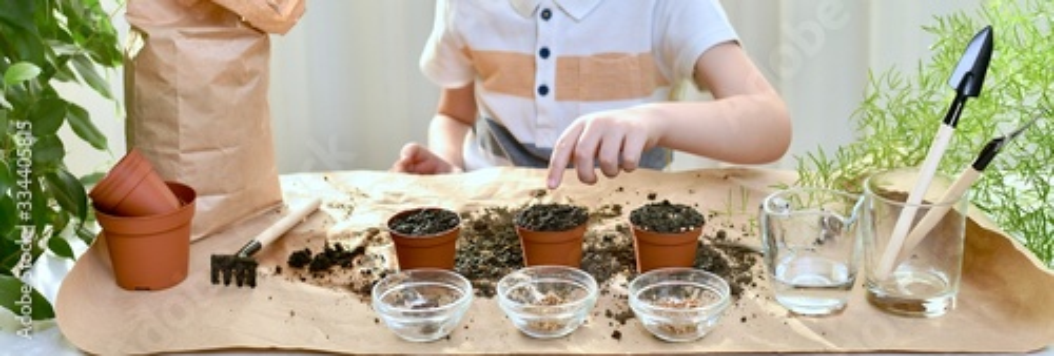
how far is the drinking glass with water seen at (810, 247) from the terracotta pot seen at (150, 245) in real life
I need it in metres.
Approx. 0.52 meters

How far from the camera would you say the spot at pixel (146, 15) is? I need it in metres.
Approx. 1.48 meters

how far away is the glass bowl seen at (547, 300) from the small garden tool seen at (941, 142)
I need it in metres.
Approx. 0.31 meters

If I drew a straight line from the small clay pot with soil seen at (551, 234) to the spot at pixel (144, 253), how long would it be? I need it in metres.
Approx. 0.32 meters

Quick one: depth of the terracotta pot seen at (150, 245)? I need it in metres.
Approx. 1.43 meters

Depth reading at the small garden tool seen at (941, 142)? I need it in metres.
Approx. 1.34 meters

